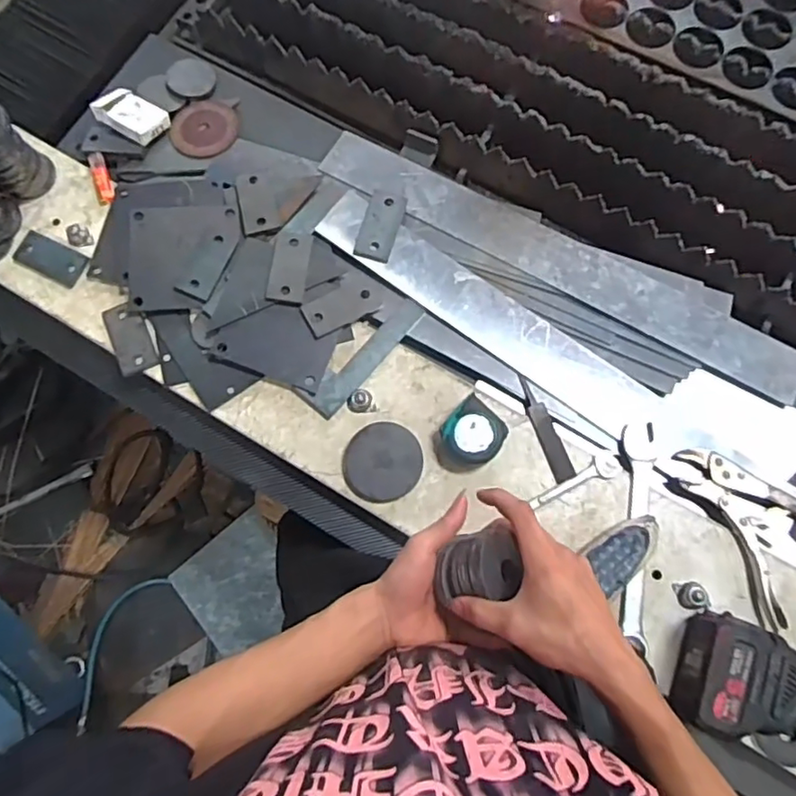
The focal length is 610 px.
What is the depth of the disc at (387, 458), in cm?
76.6
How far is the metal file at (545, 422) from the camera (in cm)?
77.6
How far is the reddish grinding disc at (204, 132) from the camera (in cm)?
92.2
